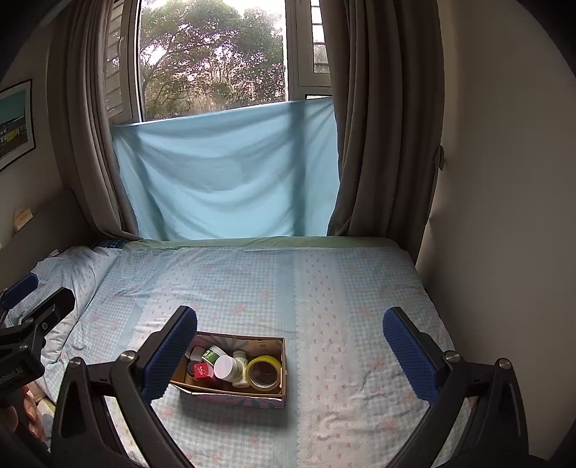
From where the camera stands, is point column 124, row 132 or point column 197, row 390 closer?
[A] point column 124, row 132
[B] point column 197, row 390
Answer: [B] point column 197, row 390
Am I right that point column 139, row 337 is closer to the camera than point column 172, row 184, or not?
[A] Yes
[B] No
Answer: [A] Yes
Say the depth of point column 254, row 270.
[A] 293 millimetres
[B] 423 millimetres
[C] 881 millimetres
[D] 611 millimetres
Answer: [C] 881 millimetres
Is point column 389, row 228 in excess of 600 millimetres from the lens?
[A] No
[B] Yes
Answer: [B] Yes
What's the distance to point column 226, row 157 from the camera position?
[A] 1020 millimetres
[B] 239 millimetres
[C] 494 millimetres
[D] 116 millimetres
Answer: [A] 1020 millimetres
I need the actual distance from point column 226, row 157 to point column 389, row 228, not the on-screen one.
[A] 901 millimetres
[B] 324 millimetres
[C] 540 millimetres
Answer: [A] 901 millimetres
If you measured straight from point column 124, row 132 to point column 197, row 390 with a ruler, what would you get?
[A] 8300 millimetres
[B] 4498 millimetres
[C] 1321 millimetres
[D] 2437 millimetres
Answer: [C] 1321 millimetres
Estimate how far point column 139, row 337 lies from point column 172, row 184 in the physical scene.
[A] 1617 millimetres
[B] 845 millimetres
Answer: [B] 845 millimetres
